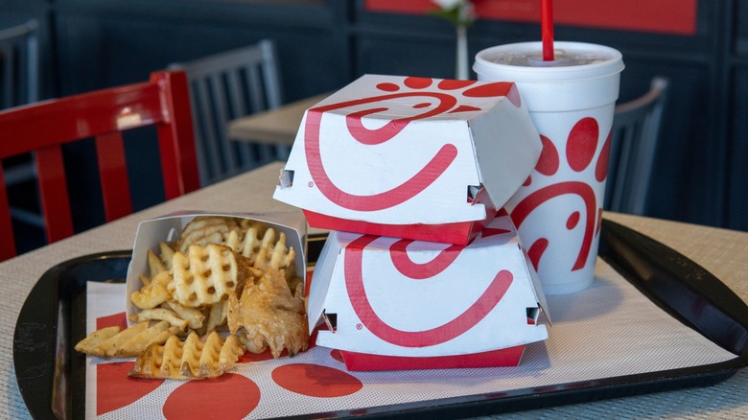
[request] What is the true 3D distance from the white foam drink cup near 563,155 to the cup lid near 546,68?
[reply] Just about 5.9 cm.
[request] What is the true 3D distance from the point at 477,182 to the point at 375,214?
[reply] Just about 6.2 cm.
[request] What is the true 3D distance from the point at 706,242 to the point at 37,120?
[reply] Just about 54.1 cm.
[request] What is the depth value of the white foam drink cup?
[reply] That's 88.3 cm.
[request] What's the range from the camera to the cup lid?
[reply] I'd say 86.1 cm.
